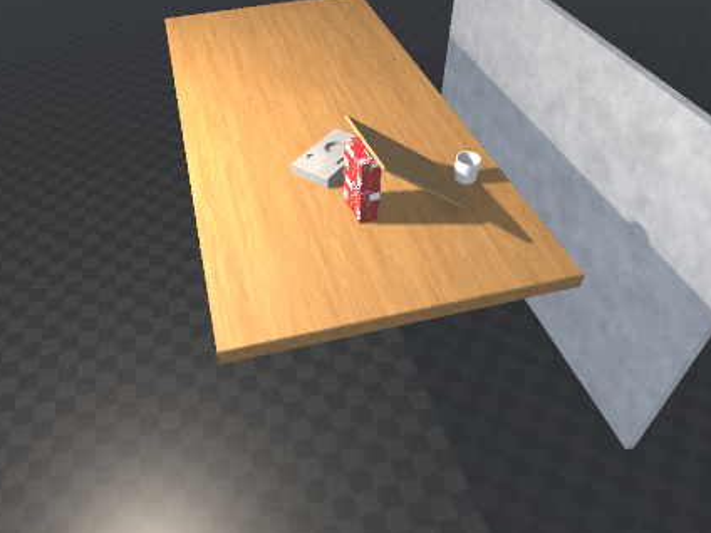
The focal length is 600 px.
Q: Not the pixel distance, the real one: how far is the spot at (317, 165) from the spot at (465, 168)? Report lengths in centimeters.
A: 26
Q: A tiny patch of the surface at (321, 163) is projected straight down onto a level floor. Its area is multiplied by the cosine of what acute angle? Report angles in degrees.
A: 1
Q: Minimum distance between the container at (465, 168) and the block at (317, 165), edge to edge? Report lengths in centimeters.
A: 17
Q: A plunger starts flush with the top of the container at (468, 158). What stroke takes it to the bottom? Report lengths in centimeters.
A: 4
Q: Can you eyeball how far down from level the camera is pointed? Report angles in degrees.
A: 47
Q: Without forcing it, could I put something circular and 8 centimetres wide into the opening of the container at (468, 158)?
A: no
